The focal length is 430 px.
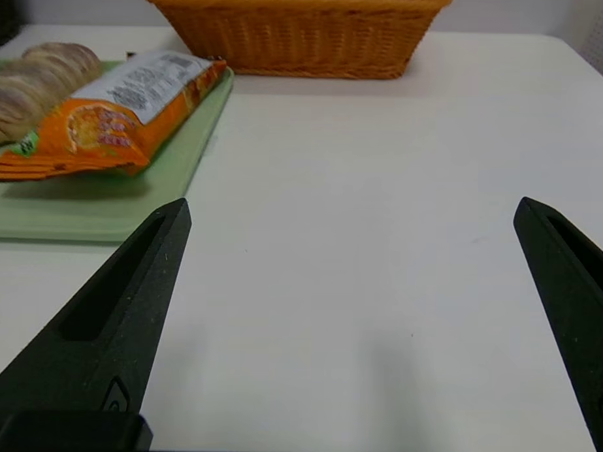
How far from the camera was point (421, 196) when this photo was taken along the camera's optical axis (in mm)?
302

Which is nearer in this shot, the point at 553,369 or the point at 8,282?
the point at 553,369

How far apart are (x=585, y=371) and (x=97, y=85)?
345 mm

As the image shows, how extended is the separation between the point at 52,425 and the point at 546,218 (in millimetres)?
115

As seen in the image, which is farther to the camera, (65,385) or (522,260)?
(522,260)

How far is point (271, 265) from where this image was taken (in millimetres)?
249

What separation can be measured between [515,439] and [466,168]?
21.1 cm

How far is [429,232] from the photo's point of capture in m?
0.272

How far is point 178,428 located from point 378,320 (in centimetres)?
10.6

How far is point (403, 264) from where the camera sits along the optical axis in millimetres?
250

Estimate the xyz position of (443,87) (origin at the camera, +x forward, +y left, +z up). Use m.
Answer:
(0.452, -0.152, 0.149)

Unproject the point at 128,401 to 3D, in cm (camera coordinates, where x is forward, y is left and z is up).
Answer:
(8.4, 3.4, -3.5)

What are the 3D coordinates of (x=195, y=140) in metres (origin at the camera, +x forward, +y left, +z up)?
(0.355, 0.087, 0.071)

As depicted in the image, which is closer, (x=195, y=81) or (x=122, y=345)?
(x=122, y=345)

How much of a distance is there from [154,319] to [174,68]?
325mm

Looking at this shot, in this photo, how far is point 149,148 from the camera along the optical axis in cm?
30.1

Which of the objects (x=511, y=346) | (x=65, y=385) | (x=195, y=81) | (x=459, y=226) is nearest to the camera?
(x=65, y=385)

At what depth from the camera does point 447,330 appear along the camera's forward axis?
213 mm

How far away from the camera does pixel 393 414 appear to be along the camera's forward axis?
7.10 inches

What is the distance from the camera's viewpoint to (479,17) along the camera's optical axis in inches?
22.67

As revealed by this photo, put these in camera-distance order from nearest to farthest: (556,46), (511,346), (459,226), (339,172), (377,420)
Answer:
(377,420) < (511,346) < (459,226) < (339,172) < (556,46)

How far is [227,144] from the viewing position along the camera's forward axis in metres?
0.354

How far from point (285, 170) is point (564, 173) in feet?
0.713
